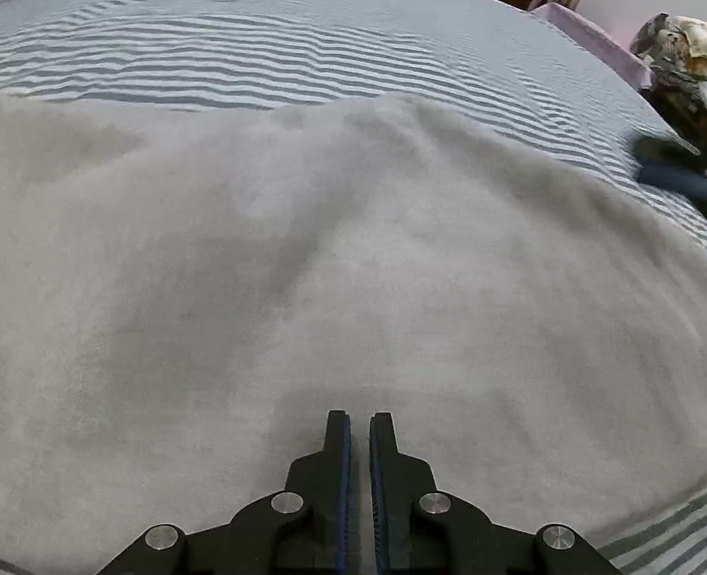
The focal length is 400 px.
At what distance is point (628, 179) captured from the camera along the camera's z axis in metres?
0.357

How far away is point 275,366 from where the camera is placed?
0.422 feet

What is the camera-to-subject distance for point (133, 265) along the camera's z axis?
13.8 centimetres

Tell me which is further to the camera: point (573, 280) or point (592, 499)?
point (573, 280)

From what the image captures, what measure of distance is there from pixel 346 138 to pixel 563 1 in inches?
160.17

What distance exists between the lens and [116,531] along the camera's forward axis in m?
0.089

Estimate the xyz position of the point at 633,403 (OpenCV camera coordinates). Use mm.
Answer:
(137, 54, 157)

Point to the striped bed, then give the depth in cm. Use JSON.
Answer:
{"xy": [236, 31], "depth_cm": 32.8}

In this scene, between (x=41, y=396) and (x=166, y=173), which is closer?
(x=41, y=396)

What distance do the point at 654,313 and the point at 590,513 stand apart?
13.7 centimetres

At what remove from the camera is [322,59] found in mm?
318

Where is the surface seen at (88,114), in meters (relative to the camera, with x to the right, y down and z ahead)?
(-0.152, -0.103, 0.182)

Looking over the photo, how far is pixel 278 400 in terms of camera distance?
122mm

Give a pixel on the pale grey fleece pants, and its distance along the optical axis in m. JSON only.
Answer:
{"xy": [236, 267], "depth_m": 0.143}

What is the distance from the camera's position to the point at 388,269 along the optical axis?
0.531 ft

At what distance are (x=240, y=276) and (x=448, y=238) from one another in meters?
0.094

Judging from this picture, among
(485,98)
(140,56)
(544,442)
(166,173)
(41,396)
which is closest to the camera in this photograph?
(41,396)

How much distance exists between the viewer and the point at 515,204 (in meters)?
0.206

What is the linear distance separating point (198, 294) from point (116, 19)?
0.415 metres
